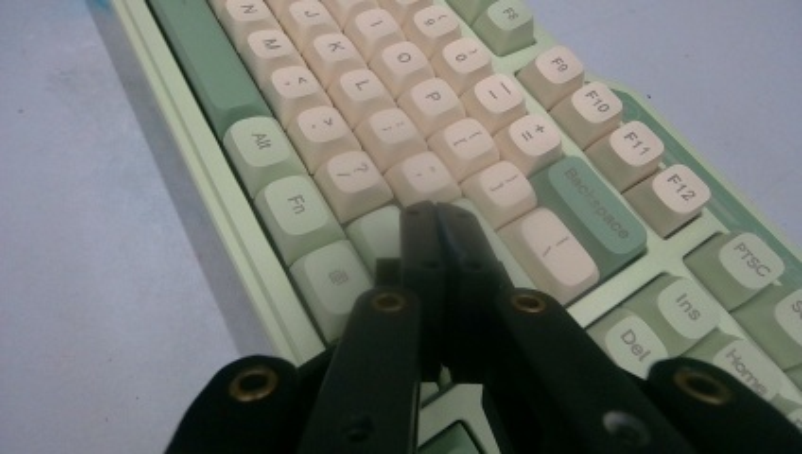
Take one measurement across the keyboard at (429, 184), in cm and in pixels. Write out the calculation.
Real size ≈ 18.5 cm
Edge pixels: (182, 153), (770, 228)
Size in the image = √((770 − 182)² + (228 − 153)²) = 593 px
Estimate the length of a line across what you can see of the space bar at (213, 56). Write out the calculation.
Real size ≈ 1.8 cm
Edge pixels: (183, 72), (232, 47)
Size in the image = √((232 − 183)² + (72 − 47)²) = 55 px
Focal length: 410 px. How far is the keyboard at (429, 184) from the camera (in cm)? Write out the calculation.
Distance = focal length × real size / size in the image = 410 × 18.5 / 593 = 12.8 cm
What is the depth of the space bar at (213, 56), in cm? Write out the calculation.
Distance = focal length × real size / size in the image = 410 × 1.8 / 55 = 13.4 cm
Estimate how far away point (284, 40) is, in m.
0.137
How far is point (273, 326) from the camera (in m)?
0.102
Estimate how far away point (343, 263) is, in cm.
10.4
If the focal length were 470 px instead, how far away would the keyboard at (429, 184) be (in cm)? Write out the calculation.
Distance = focal length × real size / size in the image = 470 × 18.5 / 593 = 14.7 cm
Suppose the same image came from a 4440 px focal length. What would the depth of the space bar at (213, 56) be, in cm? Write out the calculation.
Distance = focal length × real size / size in the image = 4440 × 1.8 / 55 = 145.3 cm
